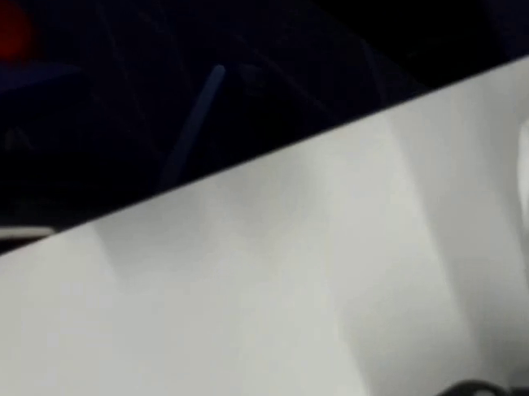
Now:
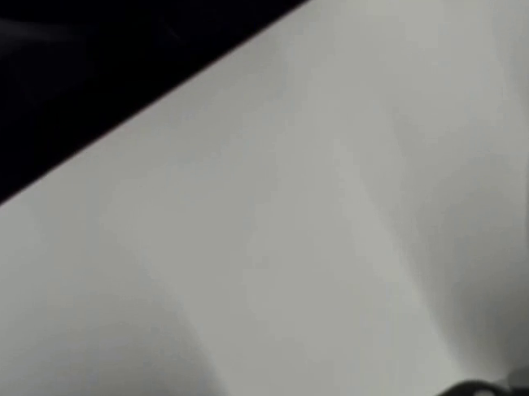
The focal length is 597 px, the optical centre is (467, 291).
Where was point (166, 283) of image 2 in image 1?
out of view
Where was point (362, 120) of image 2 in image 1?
[32, 368]
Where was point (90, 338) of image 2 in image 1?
out of view
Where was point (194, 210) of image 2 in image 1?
out of view
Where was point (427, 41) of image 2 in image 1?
[93, 311]
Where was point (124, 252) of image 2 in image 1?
out of view
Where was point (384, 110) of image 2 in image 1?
[52, 363]
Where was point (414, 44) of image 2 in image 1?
[81, 311]
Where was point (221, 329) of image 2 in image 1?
out of view
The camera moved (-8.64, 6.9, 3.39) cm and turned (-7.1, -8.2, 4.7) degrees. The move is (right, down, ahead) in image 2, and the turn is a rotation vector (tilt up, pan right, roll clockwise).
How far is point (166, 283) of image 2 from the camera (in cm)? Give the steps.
Match in image 1: out of view, so can't triangulate
Depth by eye ≈ 23.9 cm
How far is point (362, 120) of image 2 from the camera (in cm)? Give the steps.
Match in image 1: (32, 368)
Lens distortion: small
Corrected for the turn = (32, 368) rotated by (7.1, 8.2, -4.7) degrees = (159, 319)
Shift in x = 159 - 362 = -203 px
Pixels from centre = 159 - 467 = -308 px
Depth = (focal length * move right - pixels from centre * move ahead) / shift = (597 * (-8.64) - (-308) * 3.39) / (-203) = (-5158.08 - (-1044.12)) / (-203) = -4113.96 / (-203) = 20.3 cm
